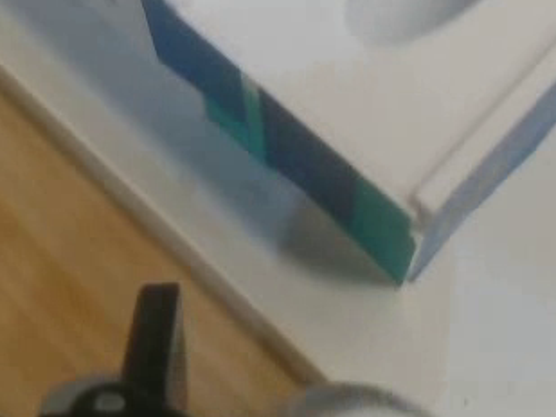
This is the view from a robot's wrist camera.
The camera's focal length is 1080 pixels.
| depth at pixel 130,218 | 39.4 cm |
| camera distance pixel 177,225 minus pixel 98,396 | 25.8 cm |
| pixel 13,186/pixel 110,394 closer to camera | pixel 110,394 |
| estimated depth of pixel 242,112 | 37.0 cm |
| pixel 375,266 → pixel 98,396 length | 26.6 cm |
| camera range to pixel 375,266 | 39.0 cm |
